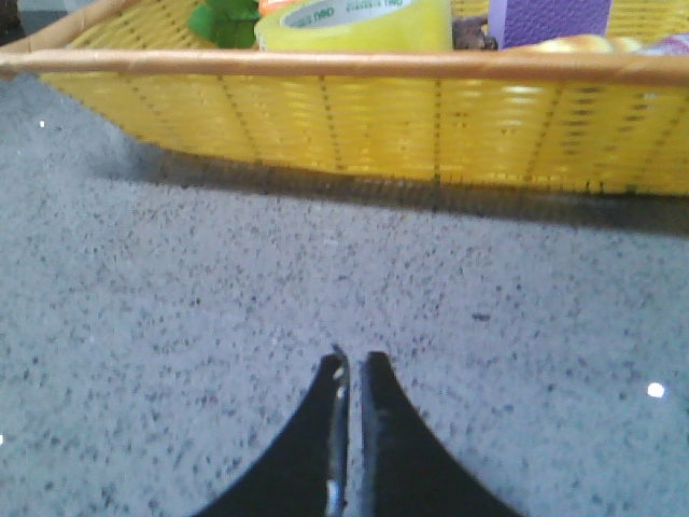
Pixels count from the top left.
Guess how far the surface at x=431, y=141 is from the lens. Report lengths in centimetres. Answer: 22.9 cm
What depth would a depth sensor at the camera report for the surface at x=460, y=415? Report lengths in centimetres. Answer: 16.0 cm
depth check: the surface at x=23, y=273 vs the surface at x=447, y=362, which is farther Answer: the surface at x=23, y=273
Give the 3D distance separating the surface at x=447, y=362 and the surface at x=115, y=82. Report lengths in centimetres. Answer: 18.8 cm
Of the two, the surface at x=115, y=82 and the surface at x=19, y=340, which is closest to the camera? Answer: the surface at x=19, y=340
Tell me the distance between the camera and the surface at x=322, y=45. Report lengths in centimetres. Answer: 26.4 cm
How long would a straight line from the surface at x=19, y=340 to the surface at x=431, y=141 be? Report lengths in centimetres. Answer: 17.7 cm
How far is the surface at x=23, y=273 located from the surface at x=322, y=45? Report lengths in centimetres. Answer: 17.1 cm
